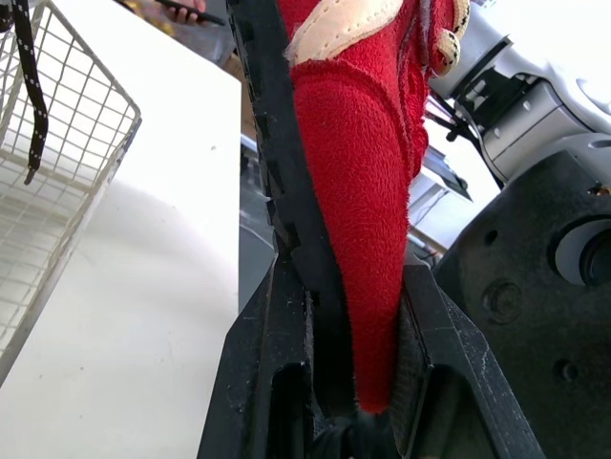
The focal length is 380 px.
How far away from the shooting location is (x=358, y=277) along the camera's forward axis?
0.069 m

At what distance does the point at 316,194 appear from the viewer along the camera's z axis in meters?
0.070

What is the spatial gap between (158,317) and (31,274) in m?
0.086

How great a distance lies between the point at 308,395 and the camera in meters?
0.061

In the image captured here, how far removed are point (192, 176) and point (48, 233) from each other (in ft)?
0.575

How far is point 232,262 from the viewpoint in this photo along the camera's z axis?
37.4cm

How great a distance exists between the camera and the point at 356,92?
0.218 feet

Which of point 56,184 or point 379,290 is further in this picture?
point 56,184

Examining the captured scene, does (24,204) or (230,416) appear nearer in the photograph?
(230,416)

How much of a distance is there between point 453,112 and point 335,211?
0.892ft

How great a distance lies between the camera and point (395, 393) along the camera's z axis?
7.2 cm

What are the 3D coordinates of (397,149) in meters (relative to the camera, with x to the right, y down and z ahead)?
(0.016, -0.015, 0.071)

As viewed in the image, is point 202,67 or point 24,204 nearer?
point 24,204

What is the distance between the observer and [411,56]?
9.7cm

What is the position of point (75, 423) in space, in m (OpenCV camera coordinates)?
(-0.130, 0.108, 0.206)

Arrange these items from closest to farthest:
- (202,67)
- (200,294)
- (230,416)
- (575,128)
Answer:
(230,416)
(575,128)
(200,294)
(202,67)

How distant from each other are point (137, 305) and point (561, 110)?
1.031 feet

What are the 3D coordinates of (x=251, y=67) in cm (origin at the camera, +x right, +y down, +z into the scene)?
(-1.2, -3.2, 7.6)

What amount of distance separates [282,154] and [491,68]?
0.785 feet

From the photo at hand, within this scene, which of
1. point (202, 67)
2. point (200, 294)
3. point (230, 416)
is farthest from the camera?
point (202, 67)

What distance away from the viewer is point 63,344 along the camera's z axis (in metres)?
0.226

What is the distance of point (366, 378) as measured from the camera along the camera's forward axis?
7.2 cm

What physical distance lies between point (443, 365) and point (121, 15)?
663mm
